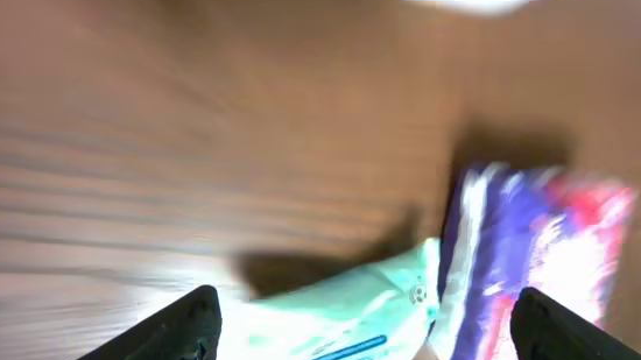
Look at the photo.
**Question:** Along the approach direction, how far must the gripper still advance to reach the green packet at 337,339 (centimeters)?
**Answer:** About 6.5 cm along the axis.

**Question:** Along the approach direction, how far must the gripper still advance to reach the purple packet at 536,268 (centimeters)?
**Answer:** About 10.1 cm along the axis.

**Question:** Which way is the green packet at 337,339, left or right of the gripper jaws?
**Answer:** Going by the photo, left.

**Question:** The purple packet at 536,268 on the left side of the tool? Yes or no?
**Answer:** No.

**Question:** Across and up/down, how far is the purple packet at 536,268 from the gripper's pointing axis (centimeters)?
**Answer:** Shift 10.0 cm to the right and 7.3 cm down.

